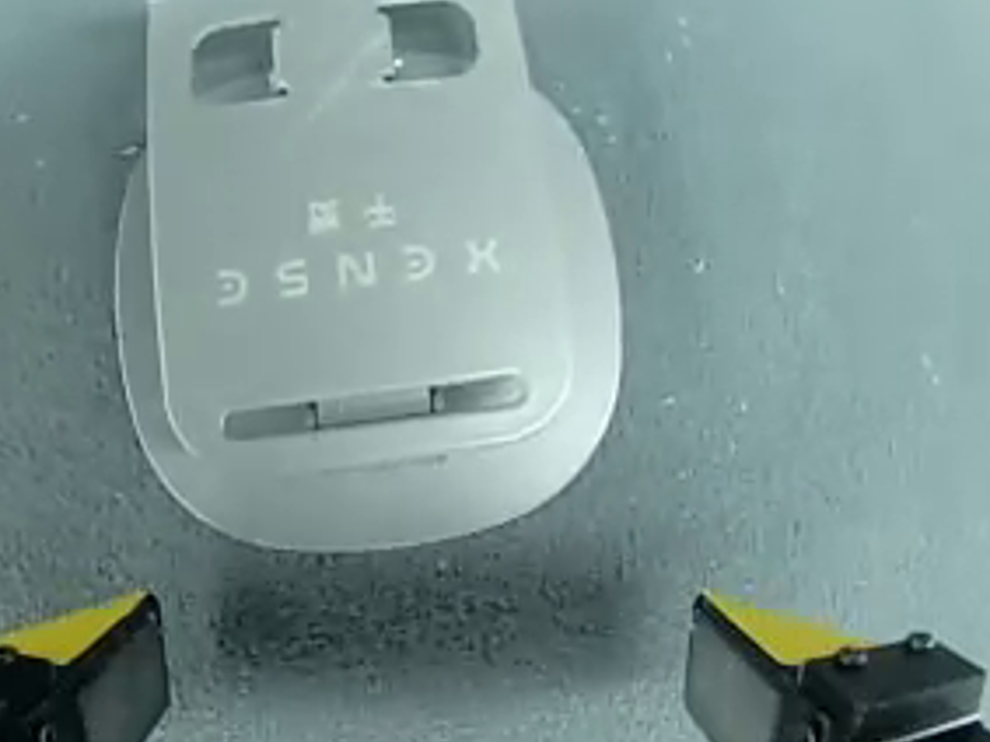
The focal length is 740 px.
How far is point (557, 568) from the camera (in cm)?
12.2
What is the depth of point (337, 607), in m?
0.120
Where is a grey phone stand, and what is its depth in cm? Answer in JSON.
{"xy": [362, 313], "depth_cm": 10.4}
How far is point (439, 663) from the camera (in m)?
0.120
